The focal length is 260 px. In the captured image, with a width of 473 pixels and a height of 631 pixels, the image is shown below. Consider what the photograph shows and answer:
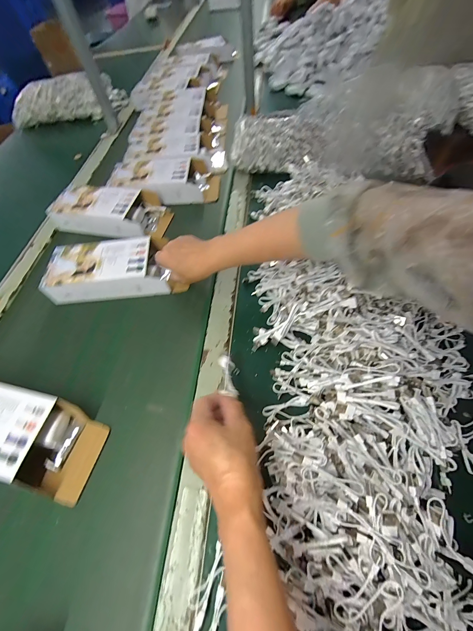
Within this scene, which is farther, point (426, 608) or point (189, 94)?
point (189, 94)

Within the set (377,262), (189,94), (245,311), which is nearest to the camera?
(377,262)

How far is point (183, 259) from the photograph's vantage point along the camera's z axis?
0.386m

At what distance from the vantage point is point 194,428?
0.263 metres

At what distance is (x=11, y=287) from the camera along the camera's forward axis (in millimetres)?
532

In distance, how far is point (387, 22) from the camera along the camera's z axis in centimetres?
79.6

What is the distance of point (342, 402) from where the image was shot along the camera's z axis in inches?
12.17

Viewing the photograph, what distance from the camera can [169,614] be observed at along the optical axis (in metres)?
0.274

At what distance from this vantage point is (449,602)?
0.807ft

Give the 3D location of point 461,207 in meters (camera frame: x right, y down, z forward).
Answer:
(0.175, -0.084, 0.203)

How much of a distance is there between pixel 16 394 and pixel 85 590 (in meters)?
0.253

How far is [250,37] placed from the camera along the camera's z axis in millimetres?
654

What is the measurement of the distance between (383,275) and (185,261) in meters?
0.258

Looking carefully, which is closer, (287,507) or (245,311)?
(287,507)

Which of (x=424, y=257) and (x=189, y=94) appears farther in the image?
(x=189, y=94)

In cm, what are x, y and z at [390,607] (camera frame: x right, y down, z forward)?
(13.6, 25.8, 23.1)

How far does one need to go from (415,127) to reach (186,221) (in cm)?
52.7

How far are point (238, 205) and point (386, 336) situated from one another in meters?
0.429

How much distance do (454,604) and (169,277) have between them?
52.7 centimetres

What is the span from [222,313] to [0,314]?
430mm

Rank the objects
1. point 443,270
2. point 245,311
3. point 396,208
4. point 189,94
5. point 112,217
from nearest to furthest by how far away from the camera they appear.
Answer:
1. point 443,270
2. point 396,208
3. point 245,311
4. point 112,217
5. point 189,94

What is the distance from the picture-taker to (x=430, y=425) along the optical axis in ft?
0.985

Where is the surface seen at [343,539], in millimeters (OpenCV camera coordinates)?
(104, 220, 256)
